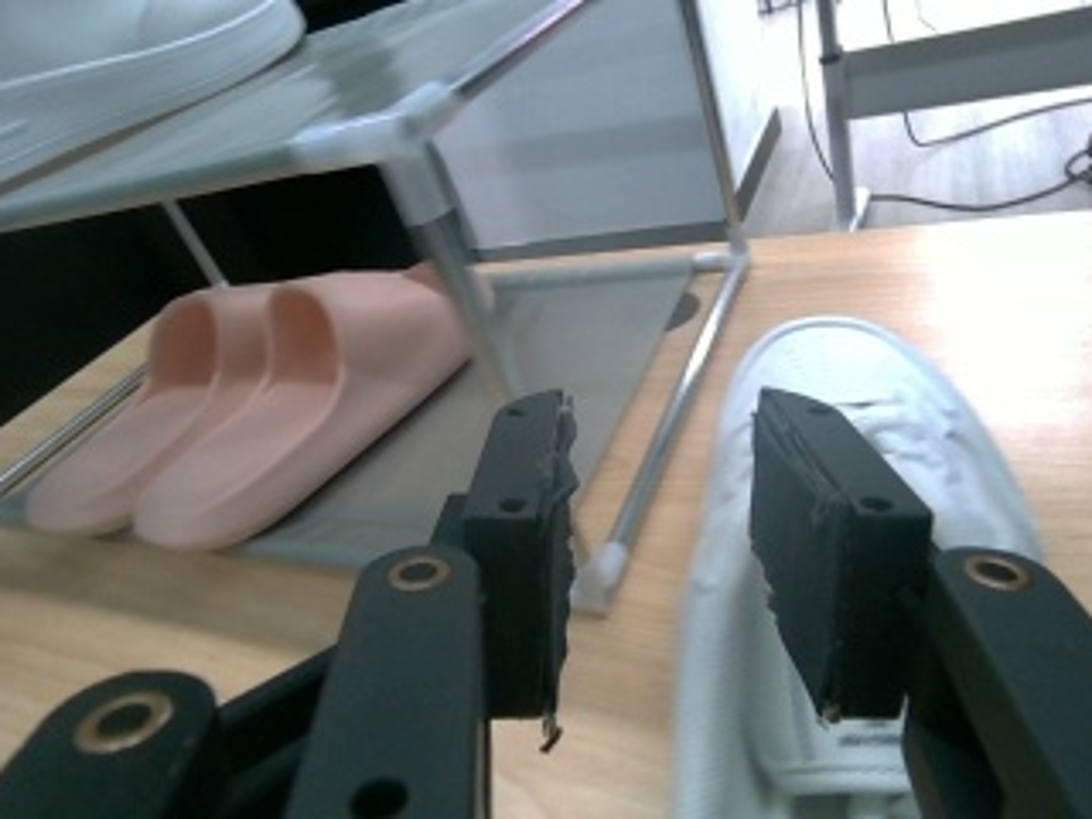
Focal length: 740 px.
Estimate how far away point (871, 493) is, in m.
0.08
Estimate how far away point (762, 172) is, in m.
2.12
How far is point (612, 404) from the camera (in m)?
0.38
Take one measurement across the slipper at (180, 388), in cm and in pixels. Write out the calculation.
Physical size: about 16.9 cm
Opposite edges: (74, 534), (254, 289)
Size in pixels = sqrt((254 - 74)^2 + (534 - 289)^2) = 304 px
